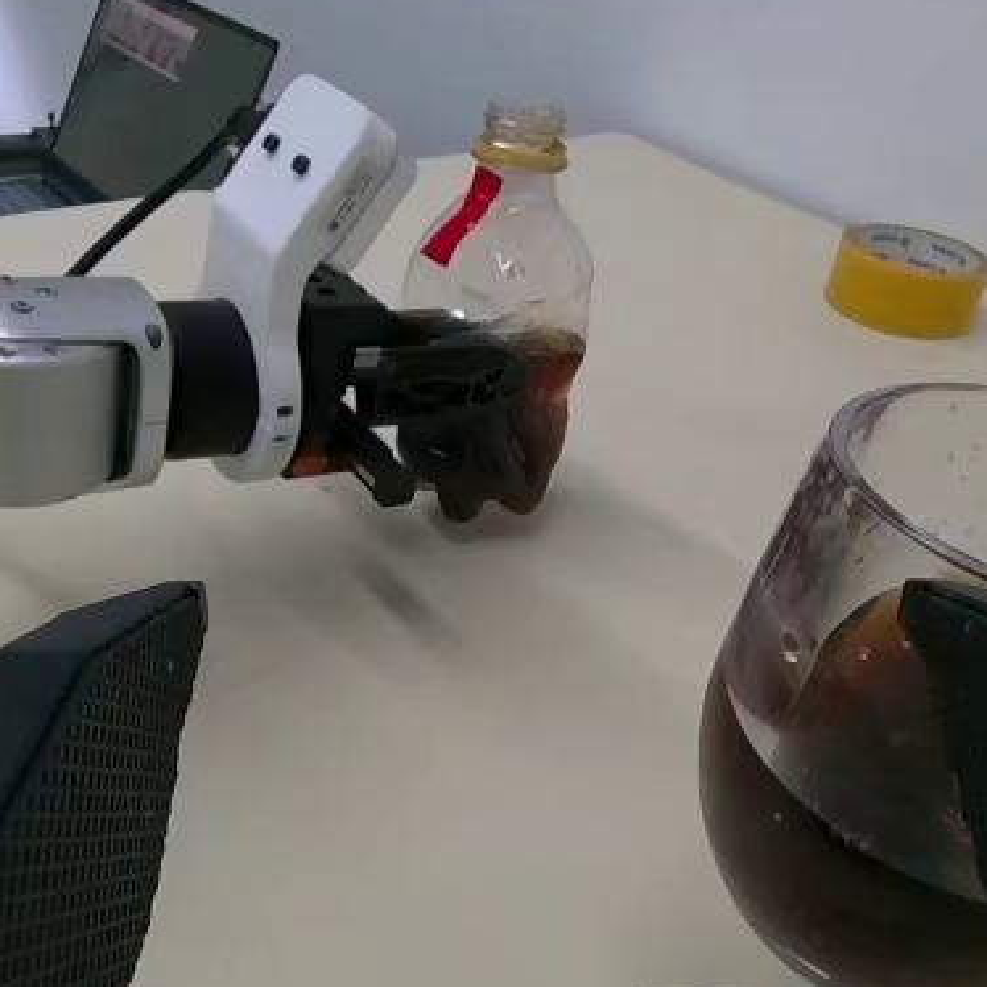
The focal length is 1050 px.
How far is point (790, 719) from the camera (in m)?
0.15
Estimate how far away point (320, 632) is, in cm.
35.1
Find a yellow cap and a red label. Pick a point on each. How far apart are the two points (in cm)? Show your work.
Yellow cap: pixel (911, 283), depth ≈ 60.6 cm
Red label: pixel (442, 249), depth ≈ 37.3 cm
Gap across the image ≈ 27.7 cm
Depth gap = 60.6 - 37.3 = 23.3 cm
Total distance = sqrt(gap across the image^2 + depth gap^2) = sqrt(27.7^2 + 23.3^2) = 36.2 cm
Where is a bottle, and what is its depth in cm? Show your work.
Pixel: (500, 262)
Edges: (472, 516), (518, 105)
Apparent size = sqrt((518 - 472)^2 + (516 - 105)^2) = 414 px
True size ≈ 14.8 cm
Depth = focal length * true size / apparent size = 1050 * 14.8 / 414 = 37.5 cm
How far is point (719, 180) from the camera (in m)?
0.82
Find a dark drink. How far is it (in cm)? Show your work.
Pixel: (481, 455)
Edges: (436, 495), (572, 382)
Apparent size = sqrt((572 - 436)^2 + (495 - 382)^2) = 177 px
True size ≈ 6.7 cm
Depth = focal length * true size / apparent size = 1050 * 6.7 / 177 = 39.7 cm
